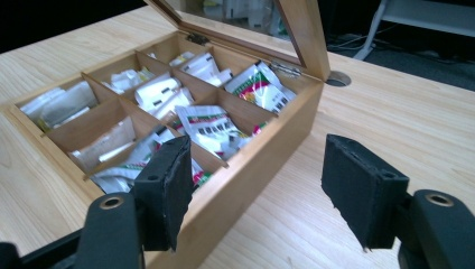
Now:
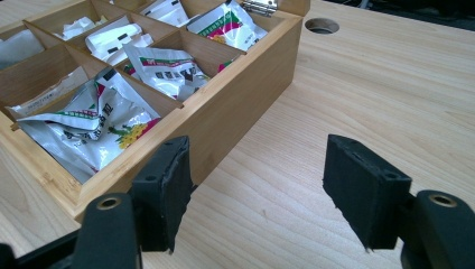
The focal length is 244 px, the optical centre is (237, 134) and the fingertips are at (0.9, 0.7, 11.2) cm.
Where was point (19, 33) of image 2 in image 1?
[78, 83]
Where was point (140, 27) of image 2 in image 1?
[179, 81]
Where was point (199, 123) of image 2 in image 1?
[239, 179]
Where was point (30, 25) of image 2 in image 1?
[87, 76]
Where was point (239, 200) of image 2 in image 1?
[266, 246]
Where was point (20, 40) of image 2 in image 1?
[78, 90]
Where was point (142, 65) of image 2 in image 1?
[189, 123]
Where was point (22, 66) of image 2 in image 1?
[84, 117]
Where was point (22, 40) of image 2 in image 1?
[80, 90]
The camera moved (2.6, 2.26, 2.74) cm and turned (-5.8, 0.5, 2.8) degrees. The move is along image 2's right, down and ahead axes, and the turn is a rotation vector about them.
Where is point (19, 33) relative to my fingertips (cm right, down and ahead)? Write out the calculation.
In image 1: (78, 83)
Lens distortion: small
Without the rotation = (78, 83) rotated by (5.8, -0.5, -2.8) degrees = (68, 64)
Shift in x = 68 - 19 = 49 px
Pixels from centre = 68 - 237 = -169 px
Depth = (focal length * move right - pixels from centre * move ahead) / shift = (244 * 2.6 - (-169) * 2.74) / 49 = (634.4 - (-463.06)) / 49 = 1097.46 / 49 = 22.4 cm
Right of the camera ≈ -20.1 cm
Down from the camera ≈ -9.4 cm
Offset = (right, down, depth) - fingertips = (-20.1, -9.4, 22.4) - (0.9, 0.7, 11.2) = (-21.0, -10.1, 11.2) cm
Between the fingers? no
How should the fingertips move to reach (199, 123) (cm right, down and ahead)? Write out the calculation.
In image 1: (239, 179)
Lens distortion: small
Without the rotation = (239, 179) rotated by (5.8, -0.5, -2.8) degrees = (238, 154)
Shift in x = 238 - 199 = 39 px
Pixels from centre = 238 - 237 = 1 px
Depth = (focal length * move right - pixels from centre * move ahead) / shift = (244 * 2.6 - 1 * 2.74) / 39 = (634.4 - 2.74) / 39 = 631.66 / 39 = 16.2 cm
Right of the camera = (x - centre x) * depth / focal length = (199 - 237) * 16.2 / 244 = -2.5 cm
Down from the camera = (y - centre y) * depth / focal length = (123 - 134) * 16.2 / 244 = -0.7 cm
Offset = (right, down, depth) - fingertips = (-2.5, -0.7, 16.2) - (0.9, 0.7, 11.2) = (-3.4, -1.4, 5.0) cm
Between the fingers? no
